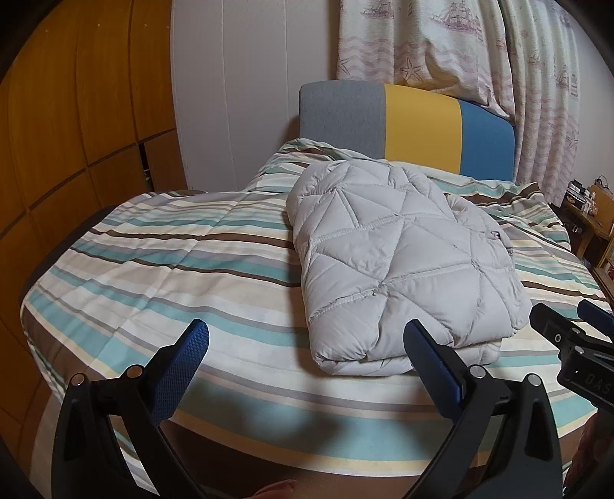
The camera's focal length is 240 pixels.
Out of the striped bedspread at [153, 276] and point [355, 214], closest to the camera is point [355, 214].
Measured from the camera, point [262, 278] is 0.328 m away.
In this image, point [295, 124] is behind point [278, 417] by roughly 1.047 m.
